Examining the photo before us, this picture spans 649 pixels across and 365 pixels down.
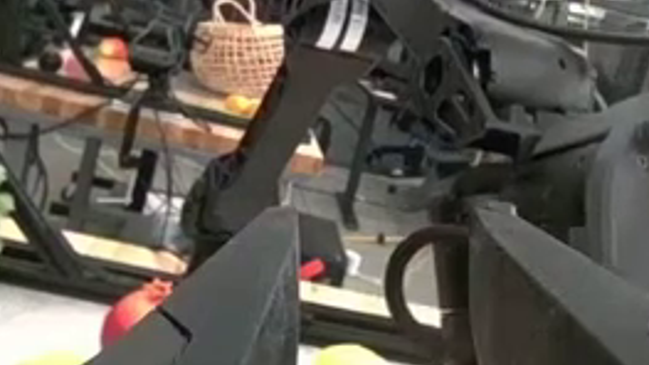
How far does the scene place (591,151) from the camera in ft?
0.918

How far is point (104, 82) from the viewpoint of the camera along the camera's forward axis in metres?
1.919

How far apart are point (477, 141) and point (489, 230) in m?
0.223

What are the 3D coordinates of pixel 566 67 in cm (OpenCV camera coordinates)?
(10.7, -5.1, 35.3)

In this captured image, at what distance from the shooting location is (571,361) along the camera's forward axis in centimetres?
7.5

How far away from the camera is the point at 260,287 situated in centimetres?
8.1

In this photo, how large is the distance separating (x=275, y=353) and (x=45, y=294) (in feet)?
2.428

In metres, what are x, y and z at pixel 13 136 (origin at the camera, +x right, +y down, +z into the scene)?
(-0.673, -0.100, 1.738)

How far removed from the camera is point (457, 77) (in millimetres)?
339

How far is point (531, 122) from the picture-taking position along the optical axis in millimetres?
327

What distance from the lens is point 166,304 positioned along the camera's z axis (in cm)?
7.8

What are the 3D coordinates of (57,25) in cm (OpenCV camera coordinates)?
(-73.4, -43.3, 218.9)

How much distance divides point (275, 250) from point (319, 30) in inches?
19.32

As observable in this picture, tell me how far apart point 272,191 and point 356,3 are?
0.246 m

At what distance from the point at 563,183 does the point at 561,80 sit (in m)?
0.081

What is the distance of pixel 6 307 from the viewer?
2.369ft

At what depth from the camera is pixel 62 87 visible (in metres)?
1.819
